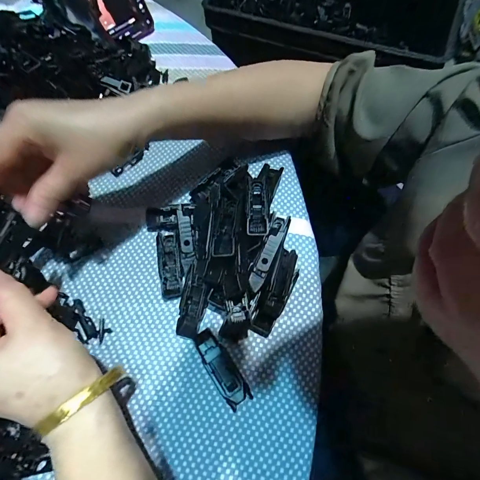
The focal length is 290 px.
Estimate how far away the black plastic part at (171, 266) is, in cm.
28.0
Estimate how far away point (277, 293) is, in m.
0.25
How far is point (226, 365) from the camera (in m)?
0.23
